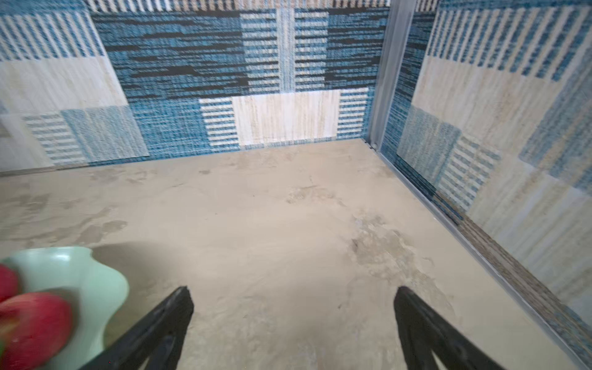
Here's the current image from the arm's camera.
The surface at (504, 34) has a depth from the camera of 10.4 inches.
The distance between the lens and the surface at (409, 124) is 17.6 inches.
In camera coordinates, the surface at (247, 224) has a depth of 12.5 inches.
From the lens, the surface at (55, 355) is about 7.5 inches away.
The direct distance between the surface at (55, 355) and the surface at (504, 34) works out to 23.2 inches.
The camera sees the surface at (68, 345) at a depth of 7.7 inches.
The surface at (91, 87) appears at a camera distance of 16.1 inches.
